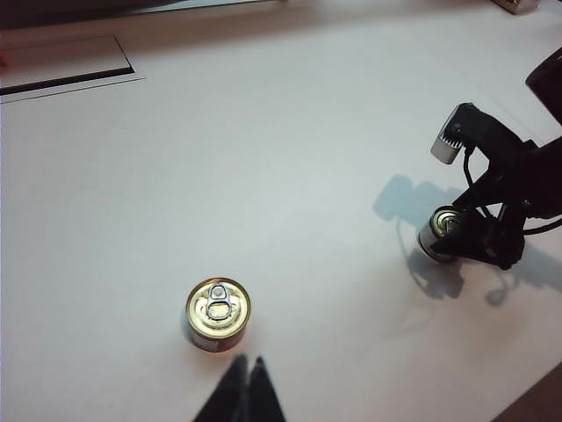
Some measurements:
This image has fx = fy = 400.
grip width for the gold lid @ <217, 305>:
5.1 centimeters
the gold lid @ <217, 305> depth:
32.2 centimeters
